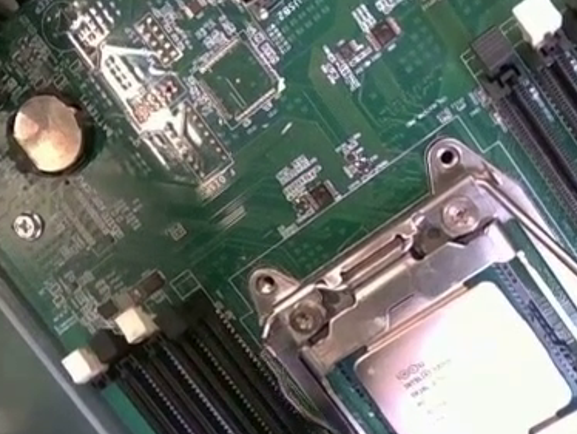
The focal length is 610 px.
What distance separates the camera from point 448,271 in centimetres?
14.7

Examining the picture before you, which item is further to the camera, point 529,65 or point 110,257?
point 110,257

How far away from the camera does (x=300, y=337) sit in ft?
0.523

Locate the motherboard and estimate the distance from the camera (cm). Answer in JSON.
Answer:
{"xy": [229, 125], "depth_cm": 15.9}

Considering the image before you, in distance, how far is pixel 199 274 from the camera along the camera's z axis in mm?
167

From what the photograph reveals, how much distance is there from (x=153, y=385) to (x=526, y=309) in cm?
10.5

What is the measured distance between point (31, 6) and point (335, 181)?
92 millimetres

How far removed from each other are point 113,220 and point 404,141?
81 mm

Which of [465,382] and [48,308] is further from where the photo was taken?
[48,308]

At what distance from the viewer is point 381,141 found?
0.502ft

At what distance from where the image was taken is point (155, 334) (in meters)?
0.155

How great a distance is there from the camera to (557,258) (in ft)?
0.442

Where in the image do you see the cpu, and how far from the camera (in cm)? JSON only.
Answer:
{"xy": [474, 372], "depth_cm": 15.1}

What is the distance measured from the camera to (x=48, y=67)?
165 mm

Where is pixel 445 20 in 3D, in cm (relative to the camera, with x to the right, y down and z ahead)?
(3.6, -4.5, 14.6)

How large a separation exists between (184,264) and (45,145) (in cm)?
4.9

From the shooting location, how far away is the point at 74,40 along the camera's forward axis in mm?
162

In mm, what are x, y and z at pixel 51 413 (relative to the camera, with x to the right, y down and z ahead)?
(-66, 55, 163)
